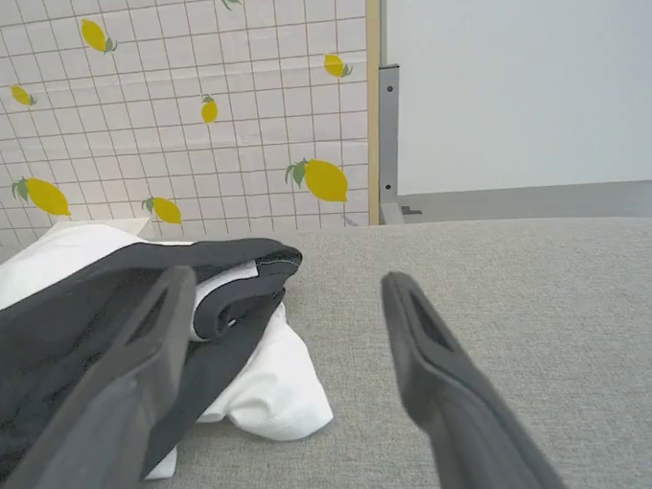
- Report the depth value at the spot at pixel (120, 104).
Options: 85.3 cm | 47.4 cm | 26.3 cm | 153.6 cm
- 85.3 cm
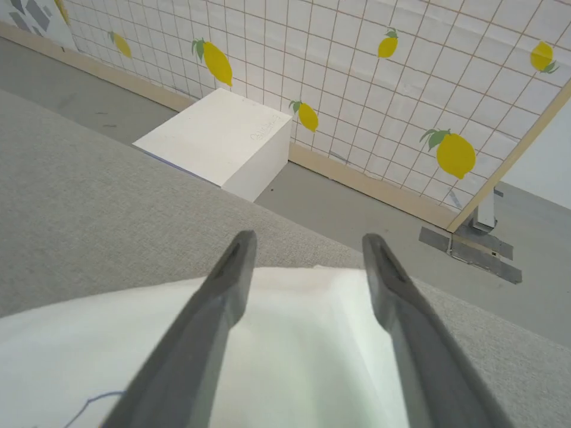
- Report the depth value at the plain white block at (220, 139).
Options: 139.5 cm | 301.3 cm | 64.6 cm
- 64.6 cm
